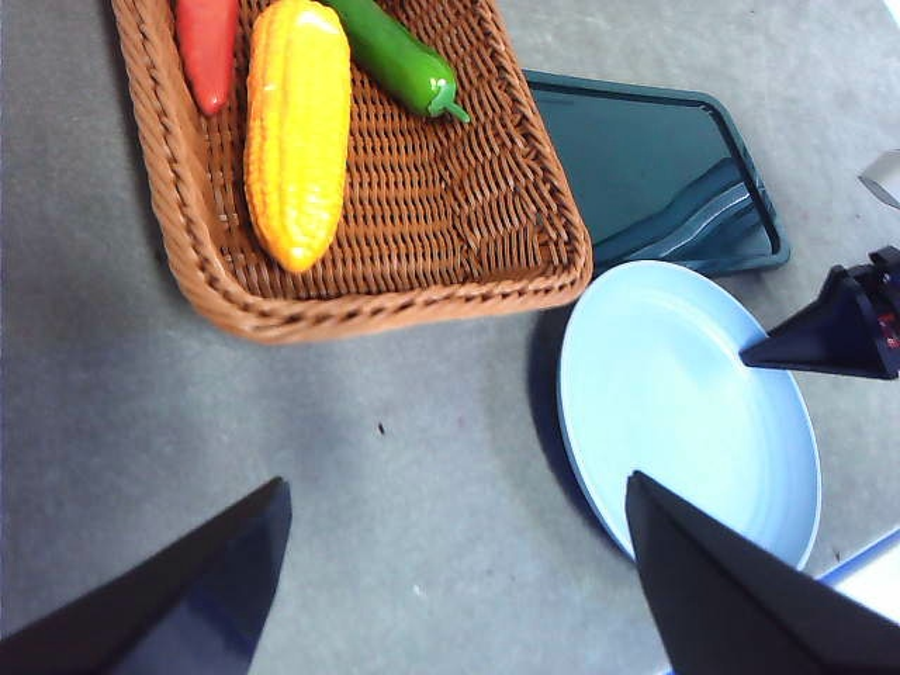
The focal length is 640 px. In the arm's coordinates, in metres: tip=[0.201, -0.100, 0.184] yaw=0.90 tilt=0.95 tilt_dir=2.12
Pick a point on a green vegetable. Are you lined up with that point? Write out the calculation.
Green vegetable: pixel (397, 58)
Where the gripper would land if it went straight down: (281, 603)
Gap right in the image ≈ 0.014 m
Gap up in the image ≈ 0.265 m
Image right, in the arm's axes = (cos(yaw), sin(yaw)) = (cos(0.90), sin(0.90)) = (0.622, 0.783)
Image up, in the arm's axes = (-sin(yaw), cos(yaw)) = (-0.783, 0.622)
Move = gap right · image right + gap up · image up = 0.014 · (0.622, 0.783) + 0.265 · (-0.783, 0.622) = (-0.199, 0.176) m
New position = tip + move = (0.201, -0.100) + (-0.199, 0.176) = (0.002, 0.076) m
Distance to move = √((-0.199)² + 0.176²) = 0.266 m
Lined up (within 0.02 m)? 0.266 ≥ 0.02, so no
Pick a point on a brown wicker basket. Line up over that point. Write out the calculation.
Brown wicker basket: pixel (423, 301)
Where the gripper would land if it went straight down: (281, 603)
Gap right in the image ≈ 0.029 m
Gap up in the image ≈ 0.108 m
Image right, in the arm's axes = (cos(yaw), sin(yaw)) = (cos(0.90), sin(0.90)) = (0.622, 0.783)
Image up, in the arm's axes = (-sin(yaw), cos(yaw)) = (-0.783, 0.622)
Move = gap right · image right + gap up · image up = 0.029 · (0.622, 0.783) + 0.108 · (-0.783, 0.622) = (-0.067, 0.090) m
New position = tip + move = (0.201, -0.100) + (-0.067, 0.090) = (0.134, -0.010) m
Distance to move = √((-0.067)² + 0.090²) = 0.112 m
Lined up already (within 0.02 m)? 0.112 ≥ 0.02, so no
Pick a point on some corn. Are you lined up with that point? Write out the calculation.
Corn: pixel (297, 130)
Where the gripper would land if it went straight down: (281, 603)
Gap right in the image ≈ -0.032 m, after correcting for the viewing angle (in raw pixels, the point is right of the landing spot)
Gap up in the image ≈ 0.180 m
Image right, in the arm's axes = (cos(yaw), sin(yaw)) = (cos(0.90), sin(0.90)) = (0.622, 0.783)
Image up, in the arm's axes = (-sin(yaw), cos(yaw)) = (-0.783, 0.622)
Move = gap right · image right + gap up · image up = -0.032 · (0.622, 0.783) + 0.180 · (-0.783, 0.622) = (-0.161, 0.087) m
New position = tip + move = (0.201, -0.100) + (-0.161, 0.087) = (0.040, -0.013) m
Distance to move = √((-0.161)² + 0.087²) = 0.183 m
Lined up (within 0.02 m)? 0.183 ≥ 0.02, so no
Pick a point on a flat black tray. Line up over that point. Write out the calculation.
Flat black tray: pixel (661, 184)
Where the gripper would land if it went straight down: (281, 603)
Gap right in the image ≈ 0.240 m
Gap up in the image ≈ 0.301 m
Image right, in the arm's axes = (cos(yaw), sin(yaw)) = (cos(0.90), sin(0.90)) = (0.622, 0.783)
Image up, in the arm's axes = (-sin(yaw), cos(yaw)) = (-0.783, 0.622)
Move = gap right · image right + gap up · image up = 0.240 · (0.622, 0.783) + 0.301 · (-0.783, 0.622) = (-0.086, 0.375) m
New position = tip + move = (0.201, -0.100) + (-0.086, 0.375) = (0.115, 0.275) m
Distance to move = √((-0.086)² + 0.375²) = 0.385 m
Lined up already (within 0.02 m)? 0.385 ≥ 0.02, so no
